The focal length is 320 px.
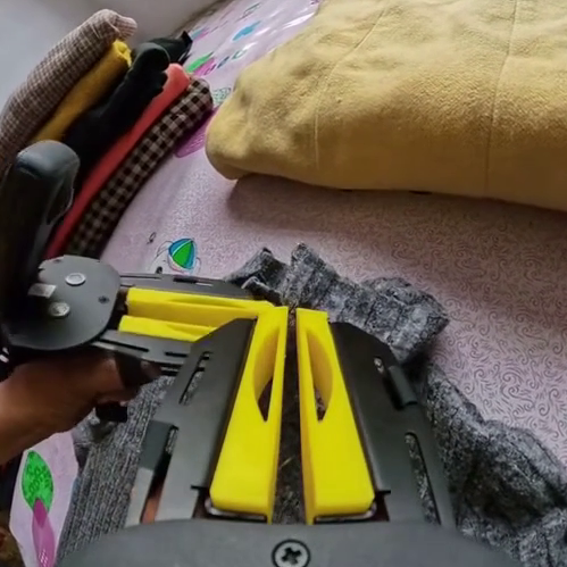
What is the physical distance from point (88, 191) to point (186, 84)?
27.8cm

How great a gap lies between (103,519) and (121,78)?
667 millimetres

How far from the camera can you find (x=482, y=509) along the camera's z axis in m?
0.130

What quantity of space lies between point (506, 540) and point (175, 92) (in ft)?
2.408

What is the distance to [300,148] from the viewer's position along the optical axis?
0.274 m

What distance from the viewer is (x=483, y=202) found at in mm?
219

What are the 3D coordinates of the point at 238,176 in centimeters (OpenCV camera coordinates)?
(-5.7, -13.5, 38.9)

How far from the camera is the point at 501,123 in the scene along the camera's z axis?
142mm

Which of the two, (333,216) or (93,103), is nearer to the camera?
(333,216)

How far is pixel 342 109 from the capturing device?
0.226 meters

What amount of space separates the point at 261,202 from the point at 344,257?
5.55 inches

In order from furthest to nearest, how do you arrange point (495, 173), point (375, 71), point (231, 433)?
point (375, 71)
point (495, 173)
point (231, 433)

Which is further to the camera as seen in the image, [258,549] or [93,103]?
[93,103]

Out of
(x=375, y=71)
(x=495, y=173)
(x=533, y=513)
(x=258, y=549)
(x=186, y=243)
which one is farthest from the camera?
(x=186, y=243)

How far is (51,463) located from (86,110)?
630mm

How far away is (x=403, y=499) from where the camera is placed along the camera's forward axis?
0.178 ft

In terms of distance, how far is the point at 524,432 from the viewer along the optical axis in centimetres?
13.2

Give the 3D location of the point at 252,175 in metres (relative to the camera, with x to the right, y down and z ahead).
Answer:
(-0.039, -0.139, 0.398)

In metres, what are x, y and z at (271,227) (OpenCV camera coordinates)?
(-0.013, -0.060, 0.337)

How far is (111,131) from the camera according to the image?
486mm

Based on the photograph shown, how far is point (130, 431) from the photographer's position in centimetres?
31.5

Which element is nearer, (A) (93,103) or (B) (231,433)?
(B) (231,433)

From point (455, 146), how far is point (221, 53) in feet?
2.891
